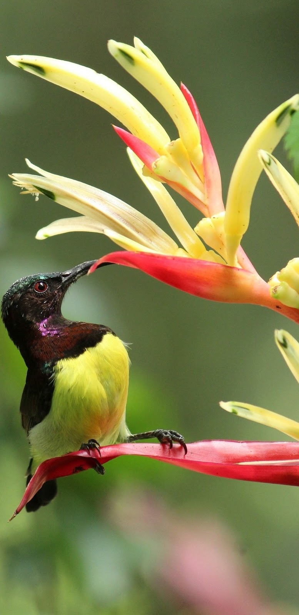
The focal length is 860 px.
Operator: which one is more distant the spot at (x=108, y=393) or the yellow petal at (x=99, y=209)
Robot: spot at (x=108, y=393)
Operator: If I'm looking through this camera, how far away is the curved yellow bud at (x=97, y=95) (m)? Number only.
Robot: 0.262
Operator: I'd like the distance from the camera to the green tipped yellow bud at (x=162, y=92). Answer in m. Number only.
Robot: 0.257
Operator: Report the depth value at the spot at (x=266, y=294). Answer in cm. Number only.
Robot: 25.8
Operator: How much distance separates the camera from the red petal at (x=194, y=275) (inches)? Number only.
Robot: 10.0
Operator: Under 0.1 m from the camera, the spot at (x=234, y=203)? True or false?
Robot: False.
